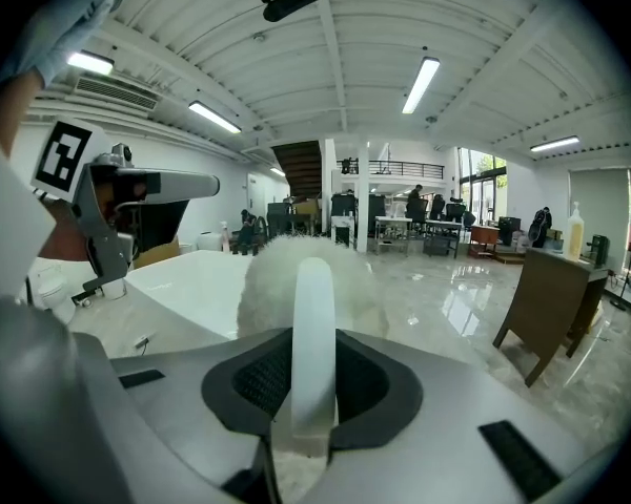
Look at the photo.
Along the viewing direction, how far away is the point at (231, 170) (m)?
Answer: Looks like 4.181m.
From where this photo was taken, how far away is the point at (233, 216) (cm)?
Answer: Close to 450.8cm.
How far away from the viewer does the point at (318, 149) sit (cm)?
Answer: Around 389.7cm.
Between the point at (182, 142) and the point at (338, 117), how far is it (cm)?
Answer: About 336.0cm.
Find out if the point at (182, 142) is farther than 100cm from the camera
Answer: yes
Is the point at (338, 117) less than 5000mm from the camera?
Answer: yes
